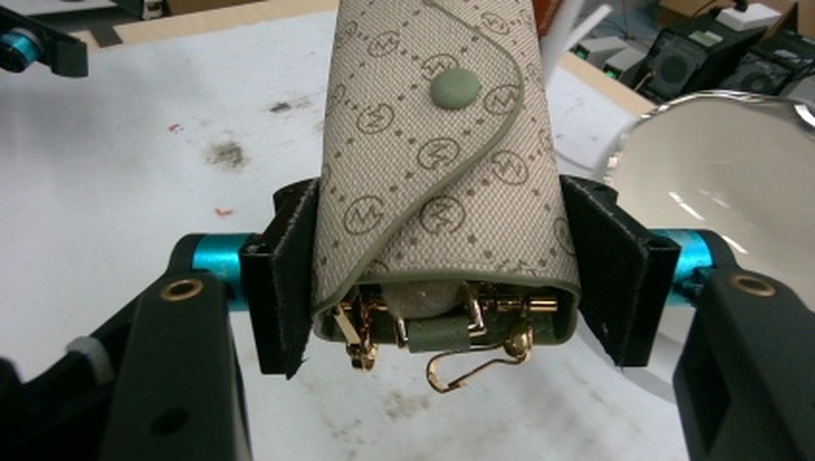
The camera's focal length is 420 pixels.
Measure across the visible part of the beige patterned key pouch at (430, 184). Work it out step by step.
True size ≈ 5.5 cm
Edges: (321, 184), (558, 184)
Apparent size = 558 − 321 = 237 px
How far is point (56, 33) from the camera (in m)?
0.215
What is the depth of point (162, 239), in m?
0.248
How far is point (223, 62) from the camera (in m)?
0.374
